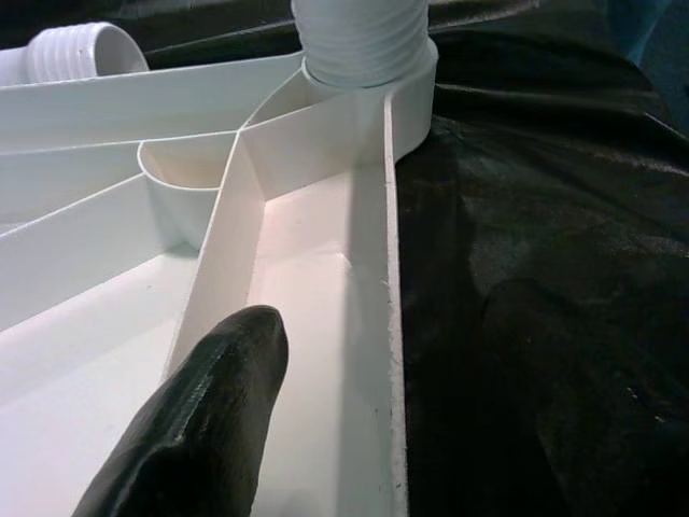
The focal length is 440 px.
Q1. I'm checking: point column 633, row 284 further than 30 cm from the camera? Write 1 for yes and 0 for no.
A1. 0

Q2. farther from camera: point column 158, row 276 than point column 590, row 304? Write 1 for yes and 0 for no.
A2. 1

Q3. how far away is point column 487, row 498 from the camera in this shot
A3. 9.8 cm

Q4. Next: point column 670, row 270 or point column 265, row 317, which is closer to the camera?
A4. point column 265, row 317

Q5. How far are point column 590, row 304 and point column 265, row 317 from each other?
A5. 10.3 cm

